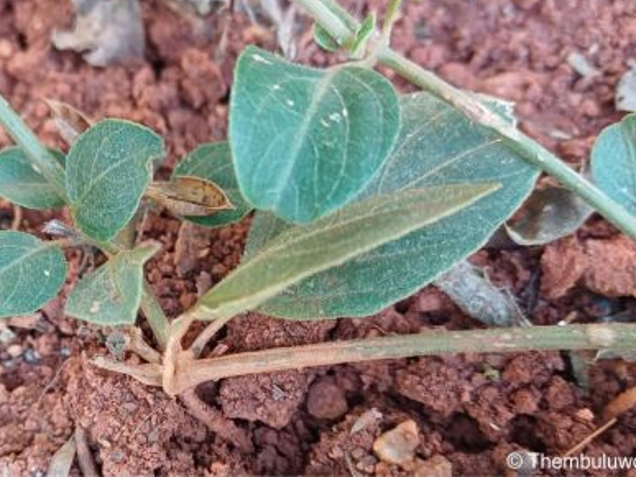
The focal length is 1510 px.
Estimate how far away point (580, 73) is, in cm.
37.5
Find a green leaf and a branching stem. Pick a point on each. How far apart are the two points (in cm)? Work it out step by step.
Green leaf: pixel (331, 244), depth: about 28.7 cm
Branching stem: pixel (444, 347), depth: about 30.5 cm
Offset in the image plane: about 3.3 cm
Depth offset = 30.5 - 28.7 = 1.8 cm
Straight-line distance = sqrt(offset in the image plane^2 + depth offset^2) = sqrt(3.3^2 + 1.8^2) = 3.8 cm
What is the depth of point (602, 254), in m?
0.33
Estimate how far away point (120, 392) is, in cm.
32.4
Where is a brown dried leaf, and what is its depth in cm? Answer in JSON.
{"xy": [189, 196], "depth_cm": 32.5}
